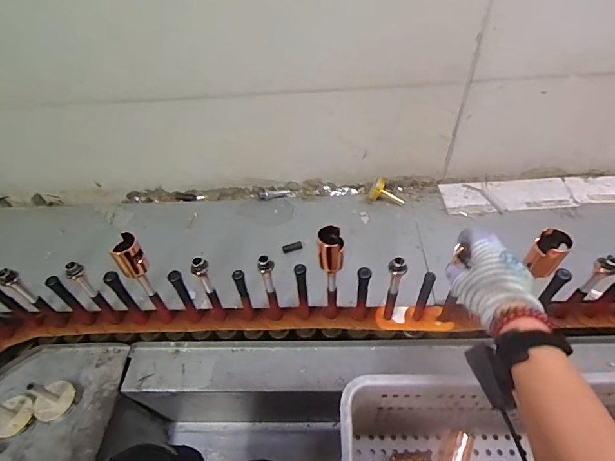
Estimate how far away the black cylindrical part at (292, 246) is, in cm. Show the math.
Endpoints: (282, 250), (302, 244)
True size: about 4.9 cm
Apparent size = sqrt((302 - 282)^2 + (250 - 244)^2) = 21 px
Focal length: about 390 px
Distance = focal length * true size / apparent size = 390 * 4.9 / 21 = 91.0 cm
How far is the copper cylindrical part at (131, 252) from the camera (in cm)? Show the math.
Endpoints: (121, 233), (143, 275)
True size: about 7.6 cm
Apparent size = sqrt((143 - 121)^2 + (275 - 233)^2) = 47 px
Distance = focal length * true size / apparent size = 390 * 7.6 / 47 = 63.1 cm
